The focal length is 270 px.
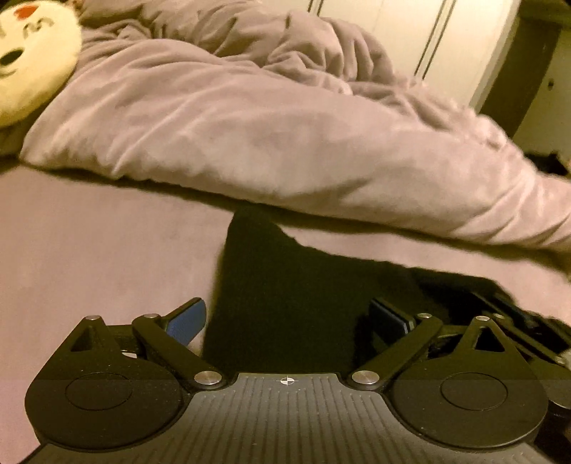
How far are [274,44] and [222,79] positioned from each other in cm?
22.6

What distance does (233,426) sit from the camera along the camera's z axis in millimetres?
45

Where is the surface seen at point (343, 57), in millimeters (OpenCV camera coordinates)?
(133, -414, 504)

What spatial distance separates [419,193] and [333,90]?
0.294 m

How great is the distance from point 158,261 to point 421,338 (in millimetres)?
225

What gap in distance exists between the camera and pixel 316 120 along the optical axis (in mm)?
286

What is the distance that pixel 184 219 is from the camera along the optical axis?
27.0 centimetres

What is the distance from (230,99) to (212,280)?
0.711 feet

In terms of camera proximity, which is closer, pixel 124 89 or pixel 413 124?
pixel 124 89

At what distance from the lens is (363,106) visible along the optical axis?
1.112 feet

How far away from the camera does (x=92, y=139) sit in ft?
0.822

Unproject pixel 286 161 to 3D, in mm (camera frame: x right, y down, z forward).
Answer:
(1, -80, 275)

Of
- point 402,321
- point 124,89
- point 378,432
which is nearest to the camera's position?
point 378,432

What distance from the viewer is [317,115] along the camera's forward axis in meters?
0.290

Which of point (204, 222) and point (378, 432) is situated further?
point (204, 222)

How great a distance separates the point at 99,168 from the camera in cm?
26.6

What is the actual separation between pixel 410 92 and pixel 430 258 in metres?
0.466

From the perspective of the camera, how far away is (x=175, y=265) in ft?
0.760

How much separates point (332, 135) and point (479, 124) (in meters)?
0.648

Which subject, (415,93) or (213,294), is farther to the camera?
(415,93)

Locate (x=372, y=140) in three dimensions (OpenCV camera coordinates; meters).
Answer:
(0.100, -0.111, 0.281)

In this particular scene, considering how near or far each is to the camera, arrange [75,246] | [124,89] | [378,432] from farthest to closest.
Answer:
[124,89]
[75,246]
[378,432]

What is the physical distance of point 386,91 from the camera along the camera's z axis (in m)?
0.532
